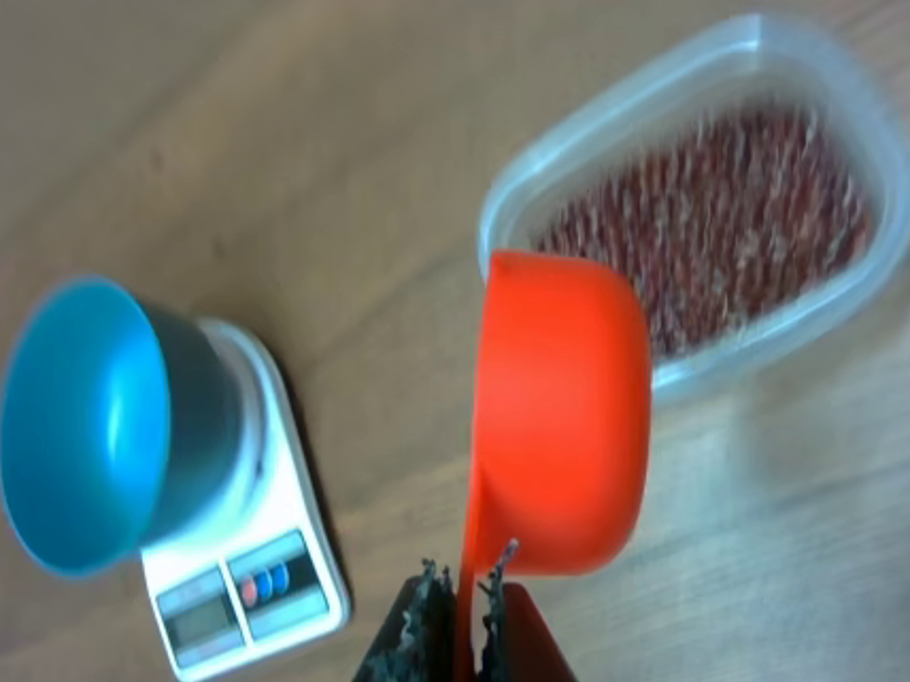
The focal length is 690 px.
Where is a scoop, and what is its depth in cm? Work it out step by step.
Pixel: (564, 366)
Edge pixels: (470, 495), (638, 509)
Size in pixels = sqrt((638 - 470)^2 + (509 - 495)^2) = 169 px
Physical size ≈ 2.6 cm
Depth = focal length * physical size / size in pixels = 690 * 2.6 / 169 = 10.6 cm
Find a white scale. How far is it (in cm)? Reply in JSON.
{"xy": [247, 591], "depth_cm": 42.3}
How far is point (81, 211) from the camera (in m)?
0.59
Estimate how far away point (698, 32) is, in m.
0.34
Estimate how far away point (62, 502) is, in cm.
43.3
